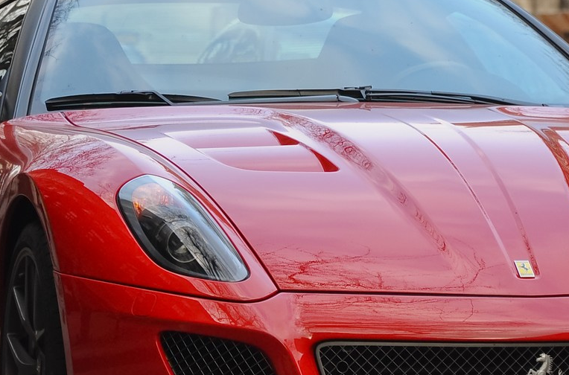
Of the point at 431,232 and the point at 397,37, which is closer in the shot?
the point at 431,232

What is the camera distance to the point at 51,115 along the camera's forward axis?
6.07 m

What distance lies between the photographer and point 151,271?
4.98 m

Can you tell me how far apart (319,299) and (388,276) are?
0.50 ft

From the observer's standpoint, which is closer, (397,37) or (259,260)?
(259,260)

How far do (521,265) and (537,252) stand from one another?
0.20 ft

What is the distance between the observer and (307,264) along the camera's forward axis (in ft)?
16.4

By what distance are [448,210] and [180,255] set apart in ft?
1.94

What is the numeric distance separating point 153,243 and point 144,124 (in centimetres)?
74

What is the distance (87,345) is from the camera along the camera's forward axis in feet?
16.5

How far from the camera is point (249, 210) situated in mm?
5115

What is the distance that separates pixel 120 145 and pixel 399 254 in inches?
30.1

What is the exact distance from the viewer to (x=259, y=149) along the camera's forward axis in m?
5.44

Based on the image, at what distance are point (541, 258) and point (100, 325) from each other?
918mm

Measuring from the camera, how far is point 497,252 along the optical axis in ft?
16.5

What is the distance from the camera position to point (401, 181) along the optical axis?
17.3 feet

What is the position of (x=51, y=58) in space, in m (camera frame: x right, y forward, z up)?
(-0.60, 6.29, 0.33)

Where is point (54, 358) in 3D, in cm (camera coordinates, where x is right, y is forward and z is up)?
(-48, 518, -36)

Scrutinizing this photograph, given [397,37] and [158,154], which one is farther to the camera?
[397,37]

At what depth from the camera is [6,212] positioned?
5.57 m

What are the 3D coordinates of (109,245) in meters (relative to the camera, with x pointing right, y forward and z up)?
(-0.36, 5.05, -0.12)
